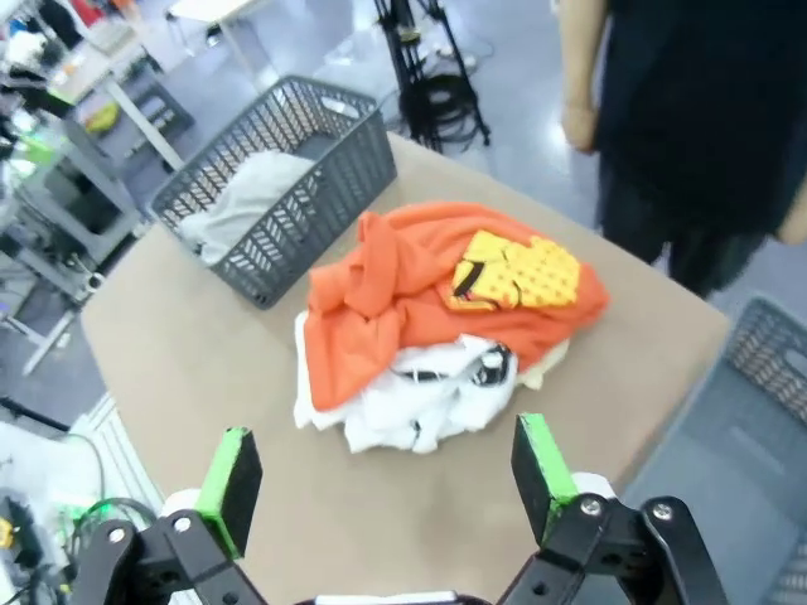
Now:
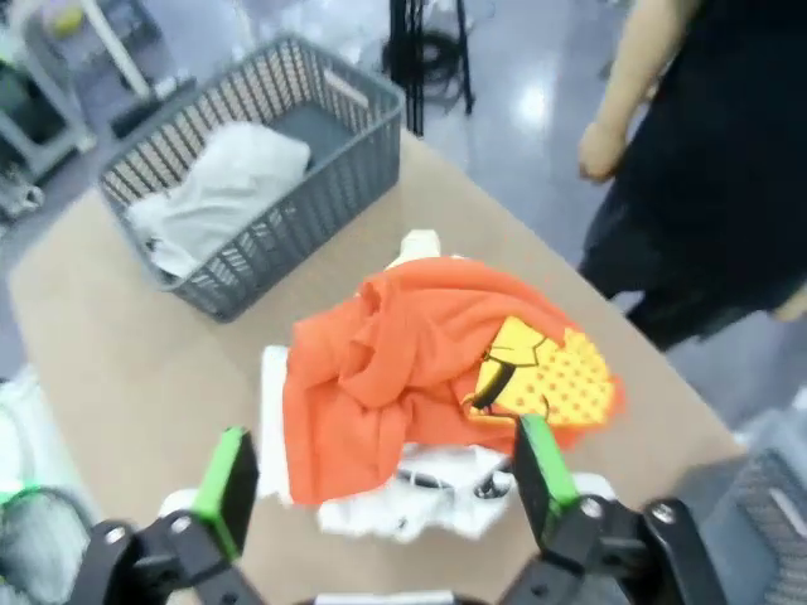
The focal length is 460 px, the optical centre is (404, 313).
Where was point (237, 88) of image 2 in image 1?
[255, 124]
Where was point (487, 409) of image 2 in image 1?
[464, 296]
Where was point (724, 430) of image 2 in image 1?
[728, 322]
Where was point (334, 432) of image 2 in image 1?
[344, 343]
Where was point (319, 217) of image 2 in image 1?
[333, 209]
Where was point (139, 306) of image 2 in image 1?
[194, 311]
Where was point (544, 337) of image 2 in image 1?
[511, 241]
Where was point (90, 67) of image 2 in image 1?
[132, 161]
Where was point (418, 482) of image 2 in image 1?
[419, 377]
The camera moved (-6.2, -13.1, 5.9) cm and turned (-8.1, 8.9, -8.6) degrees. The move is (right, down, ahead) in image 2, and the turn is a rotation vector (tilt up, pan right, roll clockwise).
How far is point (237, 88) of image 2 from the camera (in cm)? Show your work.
Match in image 1: (255, 124)
Lens distortion: too large to triangulate
Estimated depth: about 49.7 cm
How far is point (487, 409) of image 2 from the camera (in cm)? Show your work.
Match in image 1: (464, 296)
Lens distortion: small
Corrected for the turn = (464, 296) rotated by (8.1, -8.9, 8.6) degrees = (399, 235)
Parallax in y = 235 - 409 = -174 px
Pixels from centre = 235 - 313 = -78 px
Depth = (focal length * move down - pixels from centre * move ahead) / parallax = (460 * (-13.1) - (-78) * 5.9) / (-174) = (-6026 - (-460.2)) / (-174) = -5565.8 / (-174) = 32.0 cm
